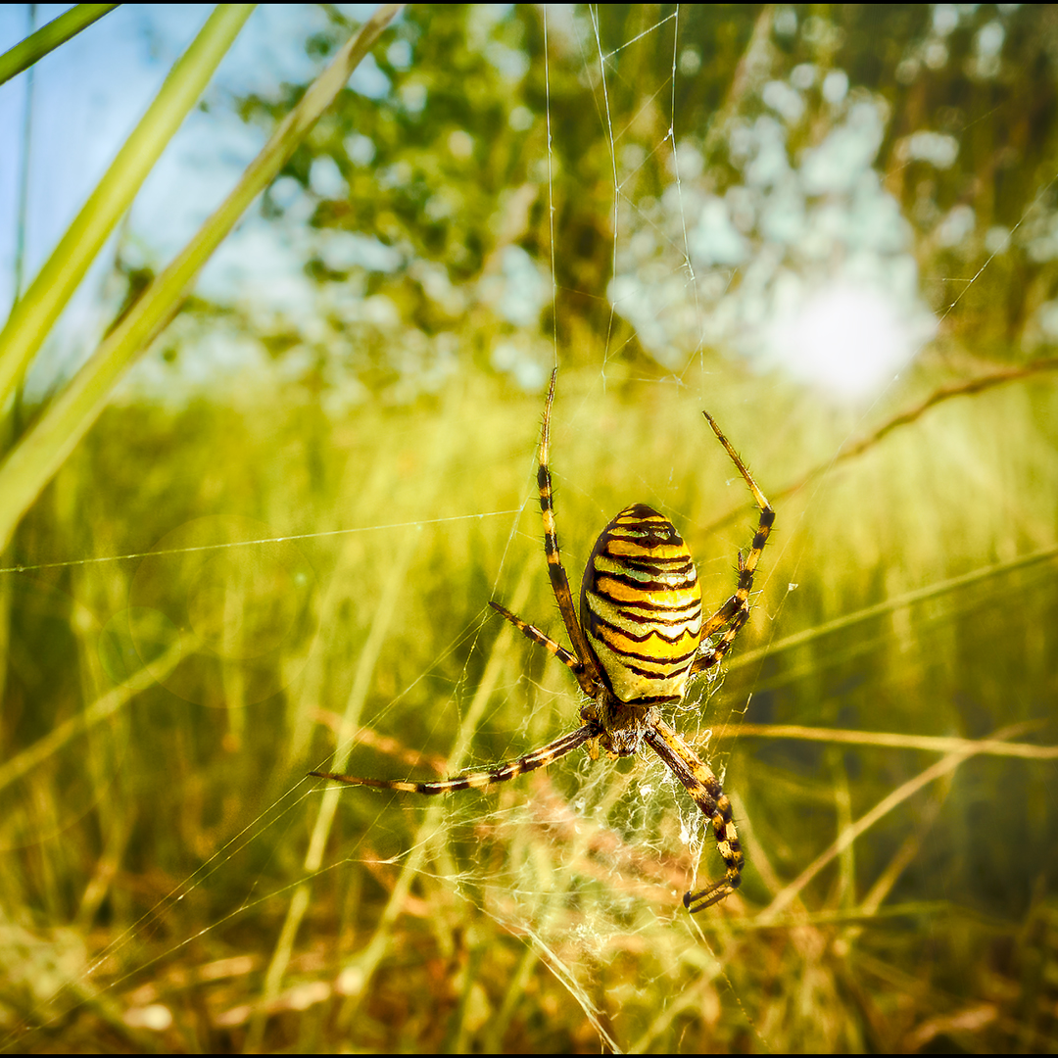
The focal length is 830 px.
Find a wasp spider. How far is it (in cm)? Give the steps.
Pixel: (633, 649)
Edges: (688, 907), (704, 413)
Size in the image = sqrt((704 - 688)**2 + (907 - 413)**2) = 494 px
Real size ~ 3.3 cm
Distance from the camera = focal length * real size / size in the image = 830 * 3.3 / 494 = 5.5 cm
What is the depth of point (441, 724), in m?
0.052
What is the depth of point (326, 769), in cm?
4.7
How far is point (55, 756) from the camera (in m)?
0.072
